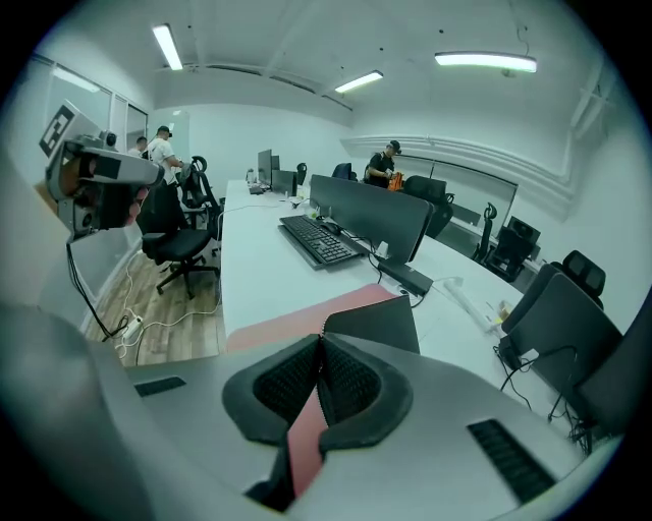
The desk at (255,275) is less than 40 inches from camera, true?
yes
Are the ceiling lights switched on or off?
Switched on
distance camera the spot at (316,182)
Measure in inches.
About 37.1 inches from the camera.
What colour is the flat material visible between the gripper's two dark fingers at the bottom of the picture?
It is a pinkish-red colour.
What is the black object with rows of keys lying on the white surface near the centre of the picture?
It is a computer keyboard.
